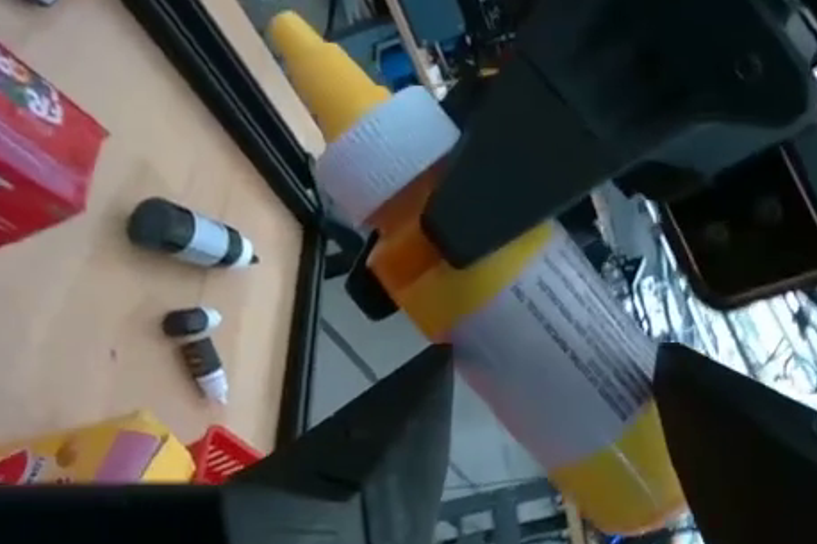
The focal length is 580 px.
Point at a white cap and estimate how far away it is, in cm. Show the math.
Position in the image: (405, 132)
Edge pixels: (359, 121), (410, 181)
Size in the image = √((410 − 359)² + (181 − 121)²) = 79 px
True size ≈ 1.5 cm
Distance = focal length × true size / size in the image = 580 × 1.5 / 79 = 11.0 cm
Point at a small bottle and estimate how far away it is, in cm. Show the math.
Position in the image: (166, 229)
Edge pixels: (186, 261), (201, 216)
Size in the image = √((201 − 186)² + (261 − 216)²) = 47 px
True size ≈ 3.3 cm
Distance = focal length × true size / size in the image = 580 × 3.3 / 47 = 40.7 cm
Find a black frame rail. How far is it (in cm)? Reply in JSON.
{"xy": [277, 163], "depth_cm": 57.6}
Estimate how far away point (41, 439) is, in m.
0.20
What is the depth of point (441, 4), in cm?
196.5
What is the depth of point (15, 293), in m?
0.29
